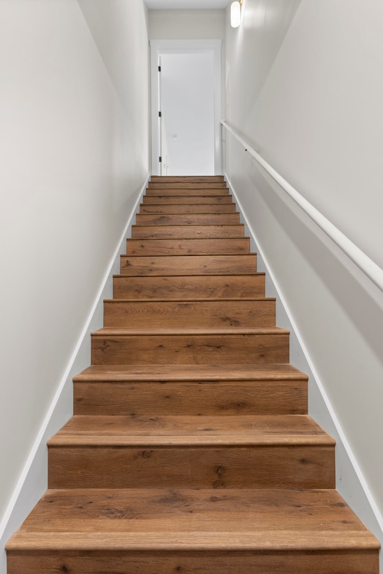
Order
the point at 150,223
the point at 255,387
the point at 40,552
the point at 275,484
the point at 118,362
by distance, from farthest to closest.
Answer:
the point at 150,223 > the point at 118,362 > the point at 255,387 > the point at 275,484 > the point at 40,552

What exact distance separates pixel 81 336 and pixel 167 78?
546 cm

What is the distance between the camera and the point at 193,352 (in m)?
1.85

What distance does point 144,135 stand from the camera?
169 inches

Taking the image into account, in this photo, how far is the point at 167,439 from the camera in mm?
1349

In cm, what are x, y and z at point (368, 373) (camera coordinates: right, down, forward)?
(50, 25, 112)

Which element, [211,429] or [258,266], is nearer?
[211,429]

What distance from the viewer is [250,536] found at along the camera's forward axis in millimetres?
1063

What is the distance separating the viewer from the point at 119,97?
9.05 feet

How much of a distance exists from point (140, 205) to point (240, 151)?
1007mm

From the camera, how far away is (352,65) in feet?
3.90

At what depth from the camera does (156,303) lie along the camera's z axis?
2129 mm

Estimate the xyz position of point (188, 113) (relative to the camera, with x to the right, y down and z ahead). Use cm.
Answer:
(-6, -317, 720)

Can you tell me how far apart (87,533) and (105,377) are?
2.00ft

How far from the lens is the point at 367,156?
111 centimetres

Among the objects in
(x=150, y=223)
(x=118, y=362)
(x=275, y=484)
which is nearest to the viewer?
(x=275, y=484)

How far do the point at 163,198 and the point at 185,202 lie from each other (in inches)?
10.2

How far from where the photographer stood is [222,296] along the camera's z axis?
2.36 metres

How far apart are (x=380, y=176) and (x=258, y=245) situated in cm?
158

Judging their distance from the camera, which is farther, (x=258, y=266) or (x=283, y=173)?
(x=258, y=266)

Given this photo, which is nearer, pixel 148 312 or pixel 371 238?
pixel 371 238

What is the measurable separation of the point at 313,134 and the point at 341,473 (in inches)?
47.9

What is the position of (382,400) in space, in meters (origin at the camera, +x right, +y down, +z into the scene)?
(0.51, 0.30, 1.04)
